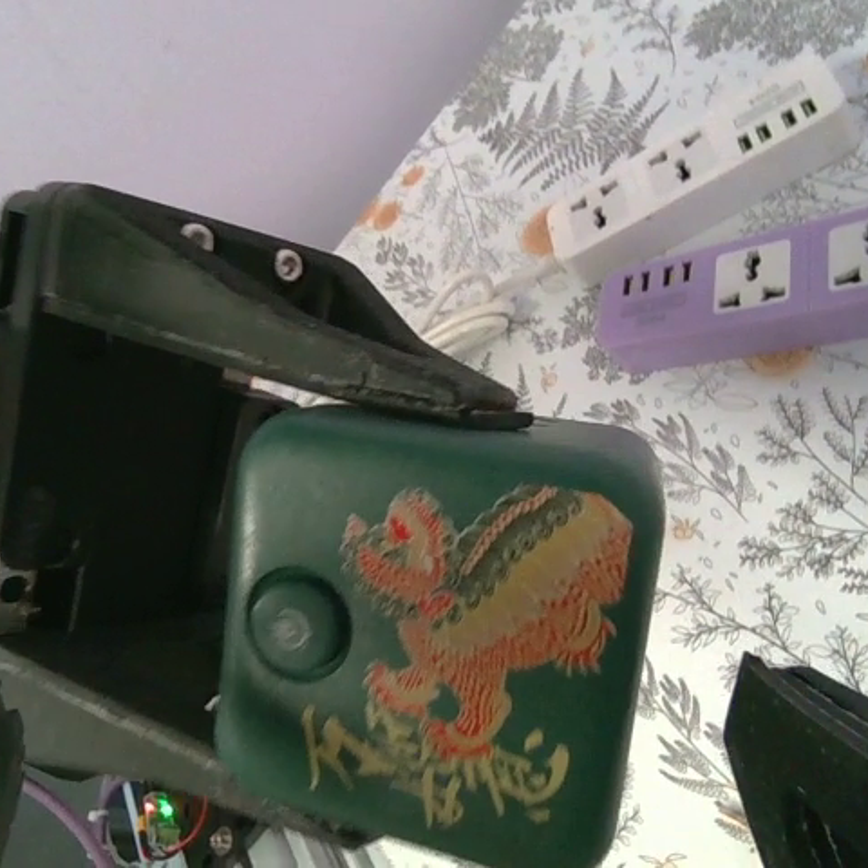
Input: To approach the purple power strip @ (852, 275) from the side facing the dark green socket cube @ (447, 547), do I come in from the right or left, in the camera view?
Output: Left.
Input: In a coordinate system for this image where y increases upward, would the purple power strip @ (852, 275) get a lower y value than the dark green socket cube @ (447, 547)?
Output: No.
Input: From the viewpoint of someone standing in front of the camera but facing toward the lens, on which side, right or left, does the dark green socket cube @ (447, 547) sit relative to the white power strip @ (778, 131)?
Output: Right.
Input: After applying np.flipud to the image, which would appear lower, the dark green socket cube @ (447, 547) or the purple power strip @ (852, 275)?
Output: The purple power strip.
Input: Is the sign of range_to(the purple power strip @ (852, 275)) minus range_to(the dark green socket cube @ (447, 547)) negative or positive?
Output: Positive.
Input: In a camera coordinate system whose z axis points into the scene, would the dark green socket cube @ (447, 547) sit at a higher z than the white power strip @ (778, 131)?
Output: No.
